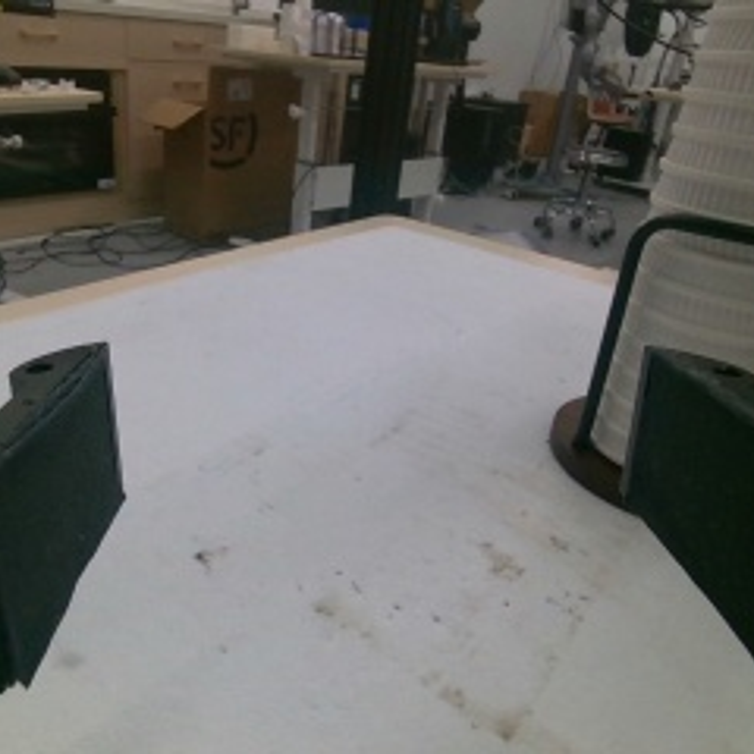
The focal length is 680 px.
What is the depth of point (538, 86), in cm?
416.1
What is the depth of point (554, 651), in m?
0.231
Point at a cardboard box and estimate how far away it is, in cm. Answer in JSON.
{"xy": [230, 139], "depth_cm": 255.9}
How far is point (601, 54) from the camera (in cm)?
378.4
